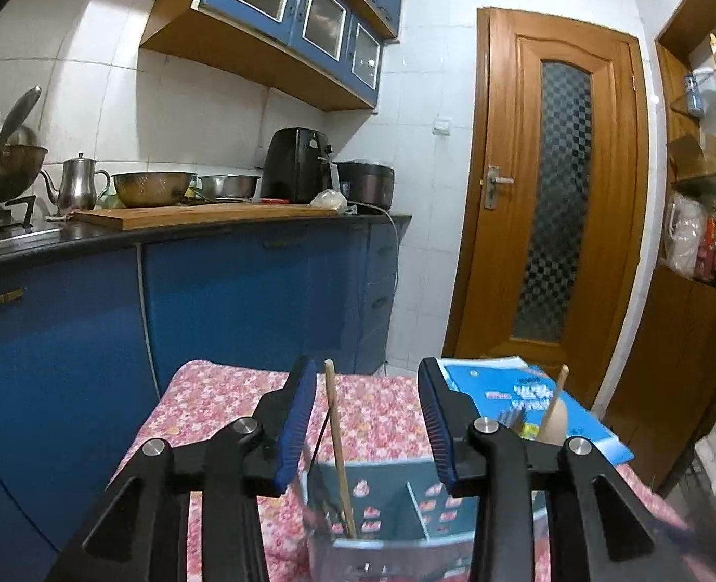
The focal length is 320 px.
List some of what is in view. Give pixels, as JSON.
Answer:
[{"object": "wooden chopstick", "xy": [339, 454]}]

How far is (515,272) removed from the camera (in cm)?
124.6

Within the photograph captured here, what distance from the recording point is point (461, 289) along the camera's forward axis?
136.8 centimetres

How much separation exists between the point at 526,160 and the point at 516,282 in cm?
52.4

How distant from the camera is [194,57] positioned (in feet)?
2.471

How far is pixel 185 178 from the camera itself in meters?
0.637

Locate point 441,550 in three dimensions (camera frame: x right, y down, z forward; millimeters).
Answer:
(39, 128, 115)

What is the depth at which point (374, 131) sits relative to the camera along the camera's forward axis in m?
1.460

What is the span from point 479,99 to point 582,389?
1.461 metres

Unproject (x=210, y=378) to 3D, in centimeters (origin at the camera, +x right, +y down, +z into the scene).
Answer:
(-20.4, 12.2, 39.8)

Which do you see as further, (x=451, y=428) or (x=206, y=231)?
(x=206, y=231)

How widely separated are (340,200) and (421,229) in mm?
674

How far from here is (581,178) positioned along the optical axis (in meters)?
1.062

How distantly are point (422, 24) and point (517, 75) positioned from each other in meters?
0.602

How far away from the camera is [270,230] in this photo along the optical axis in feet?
2.236

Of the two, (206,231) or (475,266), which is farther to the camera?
(475,266)

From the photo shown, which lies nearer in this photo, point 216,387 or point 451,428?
point 451,428

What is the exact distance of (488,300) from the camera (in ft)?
4.280
